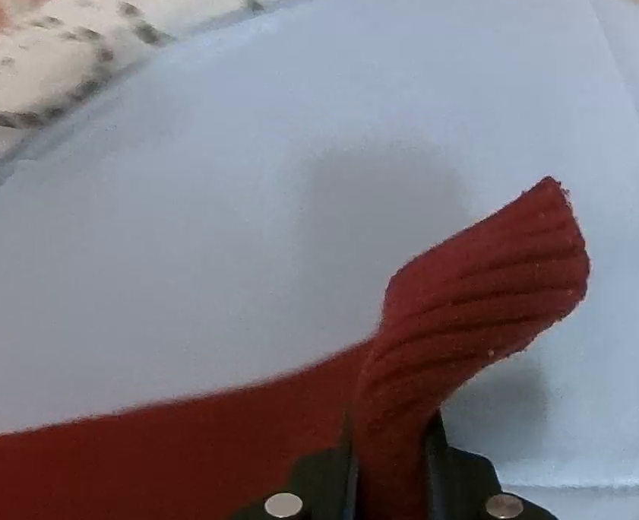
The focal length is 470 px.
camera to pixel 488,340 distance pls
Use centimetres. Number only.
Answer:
8
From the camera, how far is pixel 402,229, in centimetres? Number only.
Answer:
23
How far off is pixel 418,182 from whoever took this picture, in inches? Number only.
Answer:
10
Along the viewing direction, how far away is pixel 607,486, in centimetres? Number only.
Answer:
12
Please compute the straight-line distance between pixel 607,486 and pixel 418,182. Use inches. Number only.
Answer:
7
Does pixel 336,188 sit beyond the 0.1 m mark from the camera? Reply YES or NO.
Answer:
YES
